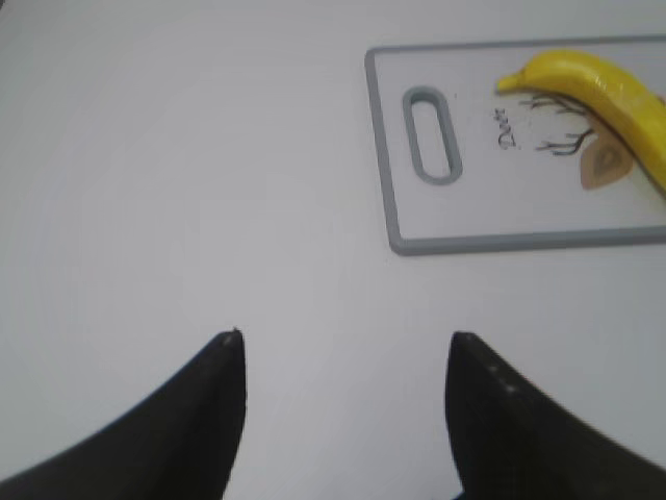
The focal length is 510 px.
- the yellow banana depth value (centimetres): 41.7
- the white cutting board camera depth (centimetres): 40.9
